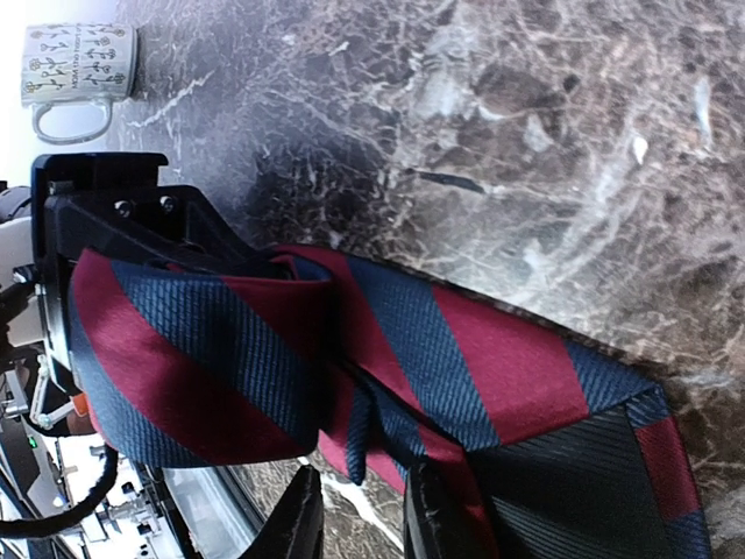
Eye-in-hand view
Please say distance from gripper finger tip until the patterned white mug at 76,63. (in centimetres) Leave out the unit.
40.4

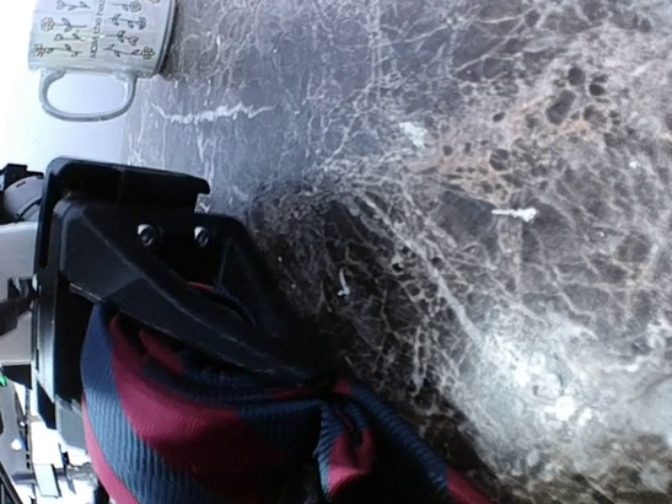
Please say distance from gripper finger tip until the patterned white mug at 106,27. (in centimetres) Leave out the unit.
33.9

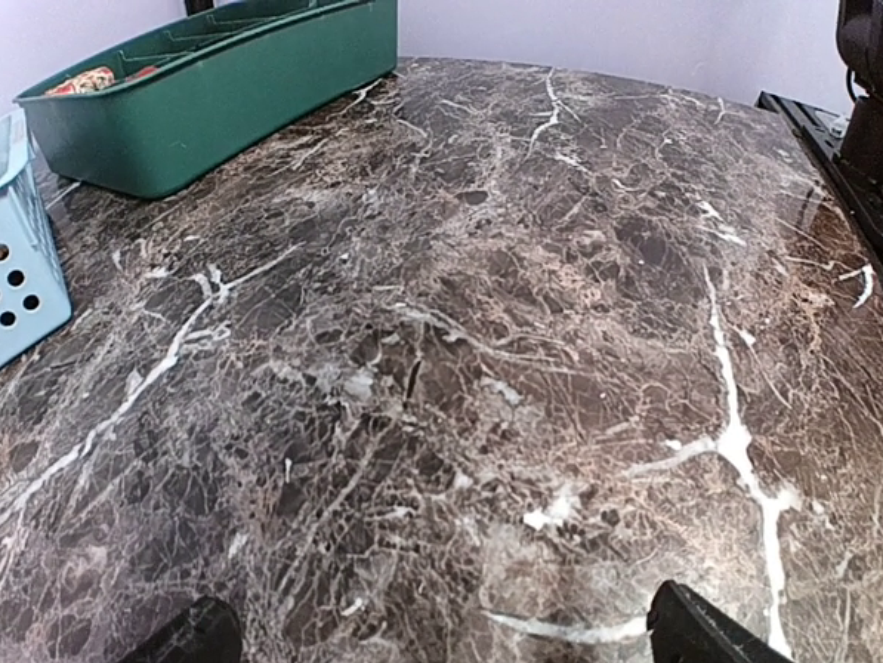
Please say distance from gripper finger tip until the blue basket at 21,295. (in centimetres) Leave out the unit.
22.8

